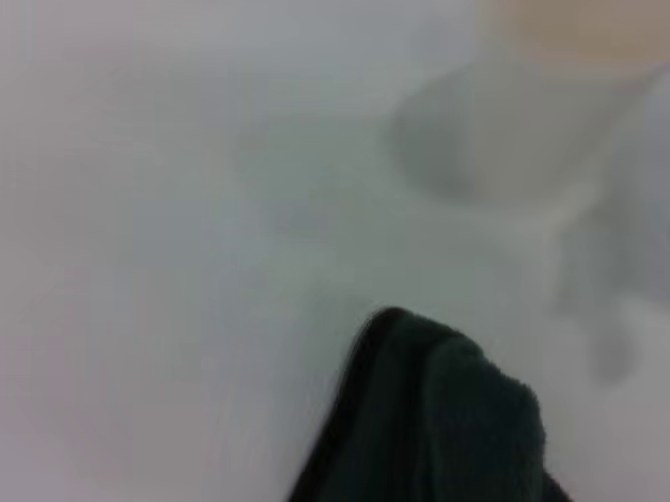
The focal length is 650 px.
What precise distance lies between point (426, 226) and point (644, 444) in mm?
107

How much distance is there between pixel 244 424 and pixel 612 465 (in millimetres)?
121

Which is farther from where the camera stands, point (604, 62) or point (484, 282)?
point (604, 62)

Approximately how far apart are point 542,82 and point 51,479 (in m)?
0.25

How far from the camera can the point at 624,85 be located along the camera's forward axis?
0.29m

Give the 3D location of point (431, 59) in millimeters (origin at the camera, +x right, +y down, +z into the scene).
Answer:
(44, -89, 303)

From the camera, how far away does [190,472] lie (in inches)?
8.30

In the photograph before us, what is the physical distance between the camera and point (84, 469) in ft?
0.69

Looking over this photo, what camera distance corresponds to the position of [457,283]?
24.5 cm

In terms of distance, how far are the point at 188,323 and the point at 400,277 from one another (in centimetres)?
8.0

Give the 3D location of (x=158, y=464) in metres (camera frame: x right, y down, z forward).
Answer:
(-0.057, 0.069, 0.212)

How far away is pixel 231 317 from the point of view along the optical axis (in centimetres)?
23.8

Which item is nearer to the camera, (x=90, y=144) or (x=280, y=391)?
(x=280, y=391)

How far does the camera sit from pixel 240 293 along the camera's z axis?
0.798ft

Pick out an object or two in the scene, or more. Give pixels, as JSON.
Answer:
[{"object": "rag", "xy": [423, 420]}]

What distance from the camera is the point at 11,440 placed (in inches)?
8.48

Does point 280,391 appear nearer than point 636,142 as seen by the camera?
Yes

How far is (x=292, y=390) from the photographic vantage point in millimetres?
225
